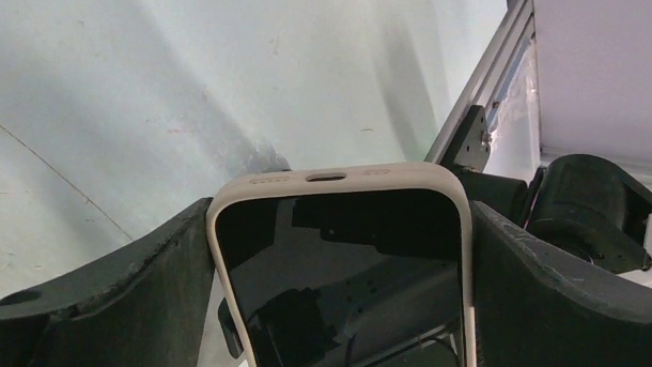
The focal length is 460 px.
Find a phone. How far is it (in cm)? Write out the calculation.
Position in the image: (341, 243)
Edge pixels: (226, 300), (472, 285)
Apparent span = sqrt((472 - 226)**2 + (300 - 285)**2) = 246 px
True span ~ 7.2 cm
Depth = focal length * true span / apparent span = 460 * 7.2 / 246 = 13.5 cm
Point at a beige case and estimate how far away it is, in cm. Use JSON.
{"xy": [407, 176], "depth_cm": 11.7}
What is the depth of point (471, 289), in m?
0.130
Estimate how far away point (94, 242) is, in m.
0.158
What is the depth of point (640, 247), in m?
0.306
